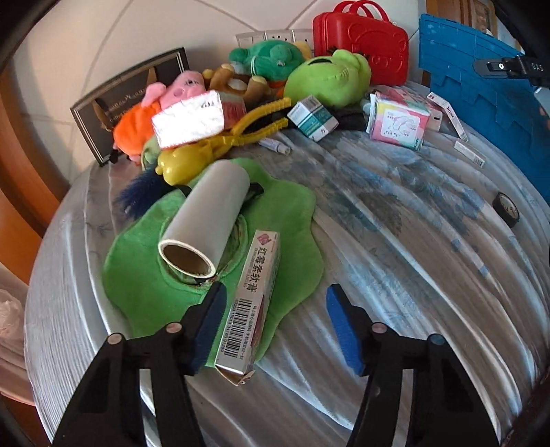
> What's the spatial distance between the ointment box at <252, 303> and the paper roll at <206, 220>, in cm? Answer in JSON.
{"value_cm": 6.7}
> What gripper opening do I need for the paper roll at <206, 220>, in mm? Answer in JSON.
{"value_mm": 44}
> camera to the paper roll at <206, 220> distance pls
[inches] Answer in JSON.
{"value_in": 5.7}
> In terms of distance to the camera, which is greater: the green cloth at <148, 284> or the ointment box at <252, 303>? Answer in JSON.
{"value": "green cloth"}
